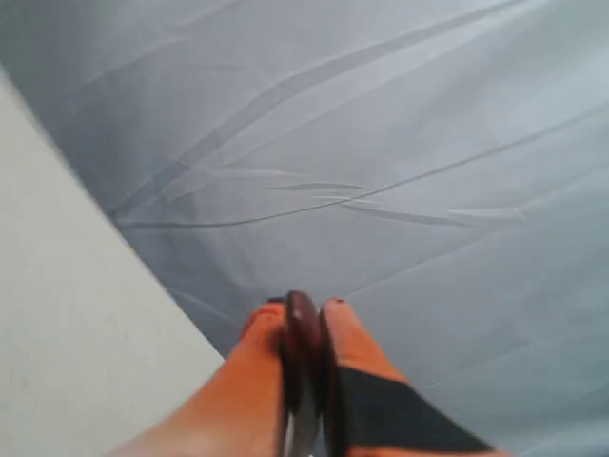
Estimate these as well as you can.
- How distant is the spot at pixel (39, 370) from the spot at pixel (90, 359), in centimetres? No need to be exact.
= 5
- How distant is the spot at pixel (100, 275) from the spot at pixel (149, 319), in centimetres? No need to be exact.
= 7
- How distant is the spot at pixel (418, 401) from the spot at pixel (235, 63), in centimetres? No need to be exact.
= 47
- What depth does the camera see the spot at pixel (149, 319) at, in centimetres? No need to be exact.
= 43
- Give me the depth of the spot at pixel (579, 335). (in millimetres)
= 731
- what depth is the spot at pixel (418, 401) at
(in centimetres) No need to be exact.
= 7
